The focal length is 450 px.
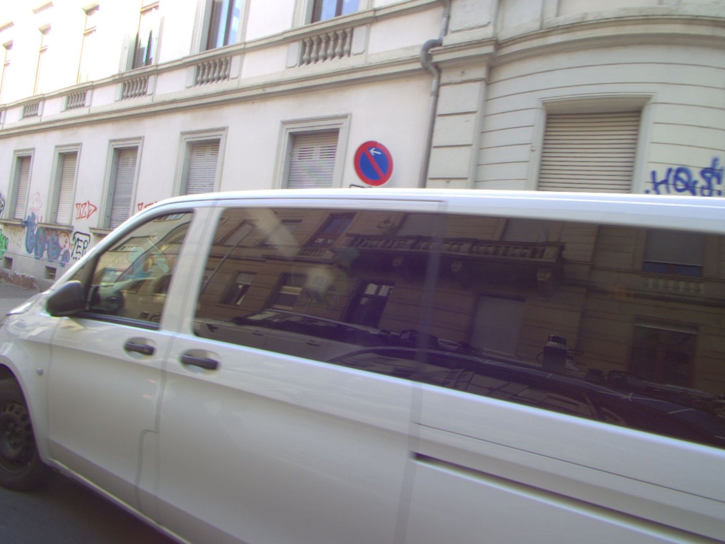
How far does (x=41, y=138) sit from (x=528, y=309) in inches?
604

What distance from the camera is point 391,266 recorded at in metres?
1.70

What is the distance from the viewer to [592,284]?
118 centimetres

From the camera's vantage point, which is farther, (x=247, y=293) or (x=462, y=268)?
(x=247, y=293)

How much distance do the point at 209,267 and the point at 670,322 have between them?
176cm

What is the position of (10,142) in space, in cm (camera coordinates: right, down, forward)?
(-1077, -379, 1397)

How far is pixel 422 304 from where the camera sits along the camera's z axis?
55.6 inches

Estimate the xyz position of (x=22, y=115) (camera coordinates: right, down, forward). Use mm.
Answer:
(-10115, -4478, 13624)

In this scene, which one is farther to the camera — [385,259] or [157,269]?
[157,269]

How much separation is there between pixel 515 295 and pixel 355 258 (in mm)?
580

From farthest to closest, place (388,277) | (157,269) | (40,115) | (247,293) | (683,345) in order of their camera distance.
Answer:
(40,115)
(157,269)
(247,293)
(388,277)
(683,345)

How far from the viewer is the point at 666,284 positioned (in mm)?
1076

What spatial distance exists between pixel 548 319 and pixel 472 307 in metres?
0.21

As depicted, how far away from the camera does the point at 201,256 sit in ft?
6.78

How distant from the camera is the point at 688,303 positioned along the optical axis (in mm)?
1077

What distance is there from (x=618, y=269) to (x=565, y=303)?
217mm

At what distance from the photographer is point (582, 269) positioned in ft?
4.10

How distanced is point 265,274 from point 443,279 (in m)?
0.76

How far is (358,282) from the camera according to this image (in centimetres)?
147

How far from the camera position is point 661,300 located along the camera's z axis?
110 centimetres

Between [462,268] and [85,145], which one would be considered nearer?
[462,268]

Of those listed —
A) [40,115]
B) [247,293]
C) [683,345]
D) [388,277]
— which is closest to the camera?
[683,345]

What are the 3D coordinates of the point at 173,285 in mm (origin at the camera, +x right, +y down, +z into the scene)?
(-870, 60, 2076)
